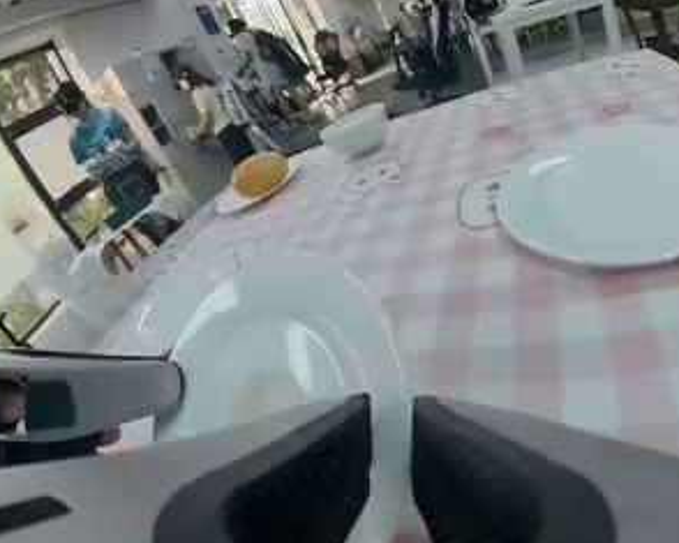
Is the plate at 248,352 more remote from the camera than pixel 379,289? nope
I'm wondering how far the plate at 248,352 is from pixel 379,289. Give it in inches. roughly 4.1 inches
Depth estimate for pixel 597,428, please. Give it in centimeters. It's roughly 10.1 centimeters from the lens.
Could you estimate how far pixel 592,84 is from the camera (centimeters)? Around 30.0 centimeters.
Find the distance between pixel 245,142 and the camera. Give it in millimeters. 3182 millimeters.
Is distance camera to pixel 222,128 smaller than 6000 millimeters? yep
